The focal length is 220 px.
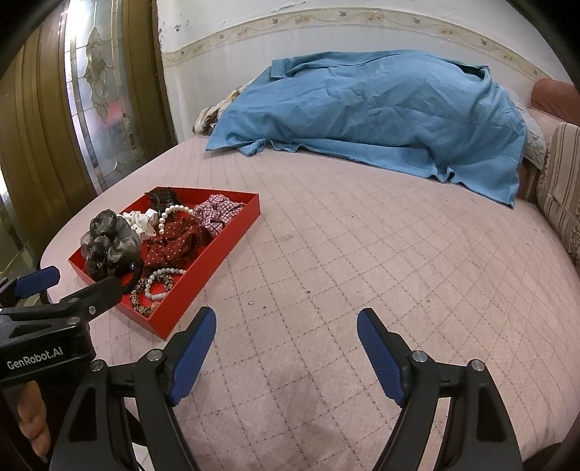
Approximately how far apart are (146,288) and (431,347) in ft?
1.002

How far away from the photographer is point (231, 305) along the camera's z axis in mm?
213

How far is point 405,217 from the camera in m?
0.319

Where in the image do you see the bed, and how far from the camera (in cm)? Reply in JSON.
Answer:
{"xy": [363, 254], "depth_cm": 26.3}

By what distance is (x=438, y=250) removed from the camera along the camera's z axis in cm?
25.8

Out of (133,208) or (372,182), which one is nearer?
(133,208)

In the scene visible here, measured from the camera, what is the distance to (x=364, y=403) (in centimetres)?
13.3

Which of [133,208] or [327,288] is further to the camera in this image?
[133,208]

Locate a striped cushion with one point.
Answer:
[562, 188]

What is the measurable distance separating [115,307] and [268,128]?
0.595 m

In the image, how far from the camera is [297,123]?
0.548 m

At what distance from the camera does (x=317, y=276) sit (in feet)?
0.785

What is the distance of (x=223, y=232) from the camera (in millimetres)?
252

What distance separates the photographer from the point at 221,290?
0.228 meters

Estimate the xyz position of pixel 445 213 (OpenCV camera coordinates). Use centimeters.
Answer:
(28.6, -6.6, 32.2)

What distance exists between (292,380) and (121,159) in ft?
4.006

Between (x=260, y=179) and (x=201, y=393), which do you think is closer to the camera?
(x=201, y=393)

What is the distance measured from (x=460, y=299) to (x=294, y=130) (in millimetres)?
573

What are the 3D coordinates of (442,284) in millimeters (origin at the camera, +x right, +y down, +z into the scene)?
(183, 41, 214)
